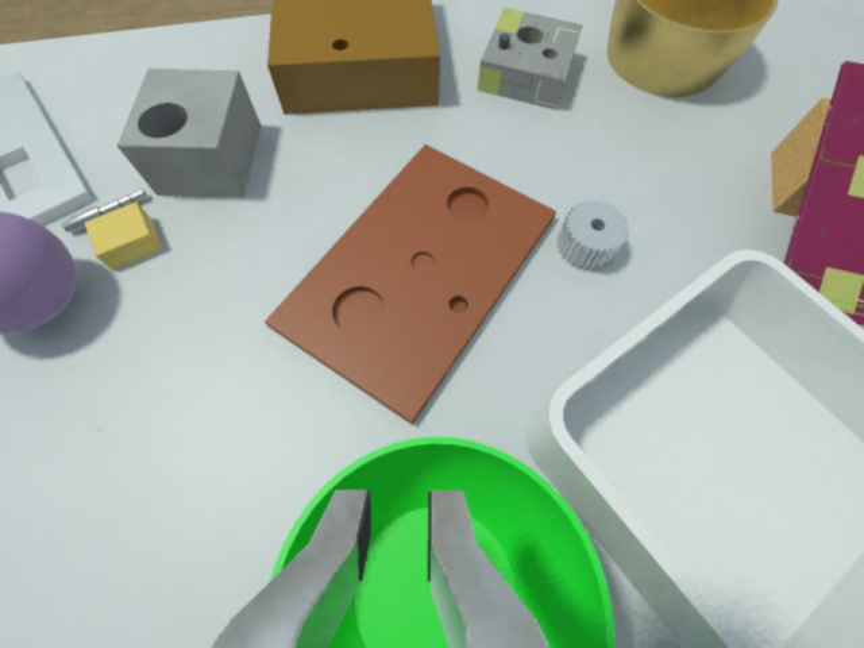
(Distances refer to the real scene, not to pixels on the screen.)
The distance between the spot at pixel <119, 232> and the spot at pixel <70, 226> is 4 centimetres.
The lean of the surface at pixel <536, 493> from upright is 10°.
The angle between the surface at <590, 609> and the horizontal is 80°.
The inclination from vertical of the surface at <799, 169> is 0°.
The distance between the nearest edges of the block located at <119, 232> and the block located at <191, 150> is 2 centimetres.
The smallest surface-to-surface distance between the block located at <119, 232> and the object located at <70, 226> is 1 centimetre.
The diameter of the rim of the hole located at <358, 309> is 3 centimetres.
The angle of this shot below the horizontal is 66°.
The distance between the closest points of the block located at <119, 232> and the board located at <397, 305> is 9 centimetres.
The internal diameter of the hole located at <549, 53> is 1 centimetre.
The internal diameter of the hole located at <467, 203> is 3 centimetres.
